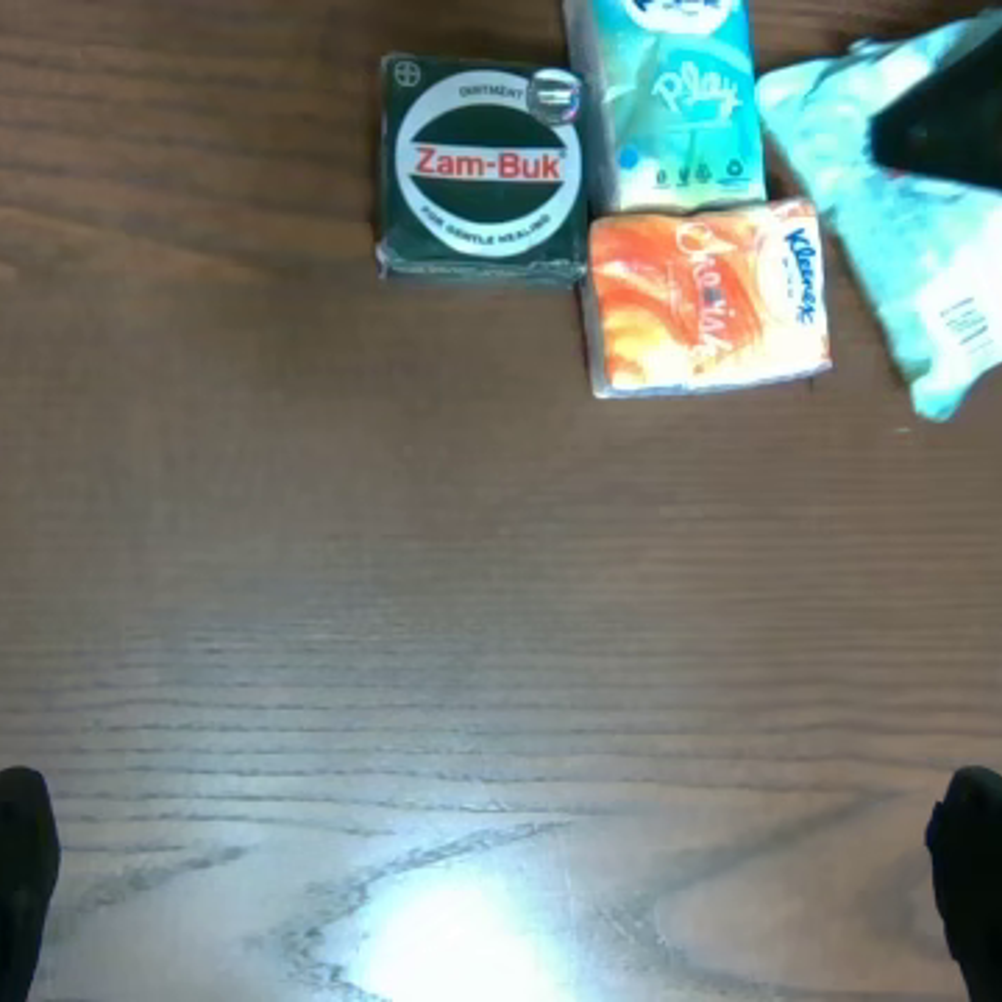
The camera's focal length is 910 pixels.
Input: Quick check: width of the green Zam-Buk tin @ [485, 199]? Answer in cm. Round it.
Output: Just about 6 centimetres.
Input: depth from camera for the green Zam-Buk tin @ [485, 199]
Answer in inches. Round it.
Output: The green Zam-Buk tin @ [485, 199] sits about 11 inches away.
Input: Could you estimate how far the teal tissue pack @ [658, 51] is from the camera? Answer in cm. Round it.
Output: The teal tissue pack @ [658, 51] sits about 27 centimetres away.
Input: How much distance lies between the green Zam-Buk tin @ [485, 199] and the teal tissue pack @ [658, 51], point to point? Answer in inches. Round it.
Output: It's about 3 inches.
